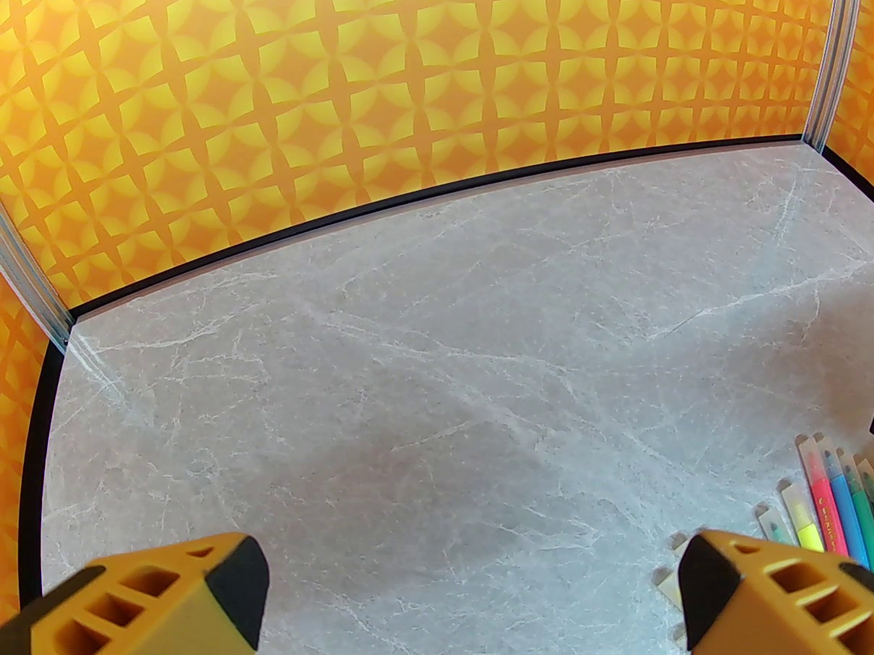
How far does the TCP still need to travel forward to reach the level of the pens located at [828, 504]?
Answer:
3.6 inches.
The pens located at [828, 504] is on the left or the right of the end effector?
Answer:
Right for the pens located at [828, 504].
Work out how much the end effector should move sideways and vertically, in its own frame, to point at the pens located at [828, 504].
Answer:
You'd move 10.8 inches right and 5.9 inches down.
